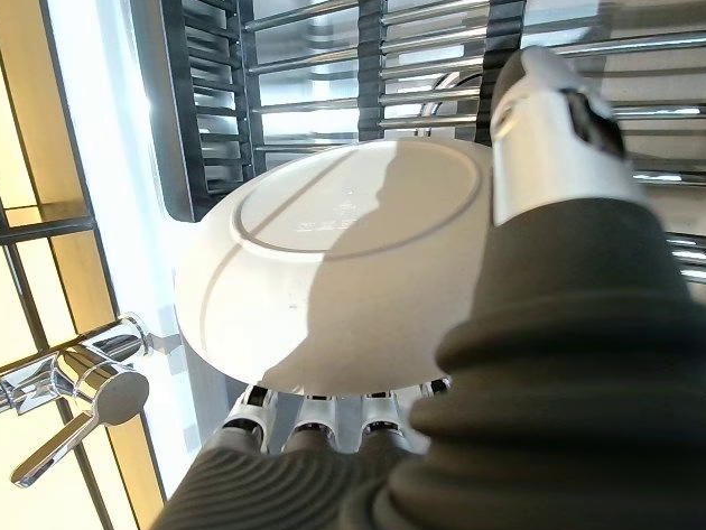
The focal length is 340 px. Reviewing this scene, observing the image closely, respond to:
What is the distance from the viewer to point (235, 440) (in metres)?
0.080

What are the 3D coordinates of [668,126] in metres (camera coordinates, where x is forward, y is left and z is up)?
(0.164, -0.146, 0.065)

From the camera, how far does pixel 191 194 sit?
0.263 meters

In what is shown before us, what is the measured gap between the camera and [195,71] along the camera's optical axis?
24.5cm

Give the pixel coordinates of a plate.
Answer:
(328, 267)

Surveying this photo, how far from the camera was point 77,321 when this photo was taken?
0.318 m

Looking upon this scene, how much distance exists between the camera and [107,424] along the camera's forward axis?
23.9cm

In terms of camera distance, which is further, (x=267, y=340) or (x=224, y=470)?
(x=267, y=340)

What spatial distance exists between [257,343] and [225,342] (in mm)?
12

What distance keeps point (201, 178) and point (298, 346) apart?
0.222 meters

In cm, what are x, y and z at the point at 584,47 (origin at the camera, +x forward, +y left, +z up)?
(17.6, -11.5, 10.9)

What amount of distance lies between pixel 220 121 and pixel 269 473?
0.879 feet

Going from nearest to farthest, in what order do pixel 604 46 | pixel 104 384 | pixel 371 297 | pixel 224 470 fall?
pixel 224 470
pixel 371 297
pixel 604 46
pixel 104 384

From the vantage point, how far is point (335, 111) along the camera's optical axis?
26.5cm

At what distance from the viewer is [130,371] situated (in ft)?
0.839

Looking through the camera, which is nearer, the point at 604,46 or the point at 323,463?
the point at 323,463

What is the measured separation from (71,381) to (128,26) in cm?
26.3

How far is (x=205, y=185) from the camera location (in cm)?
26.9
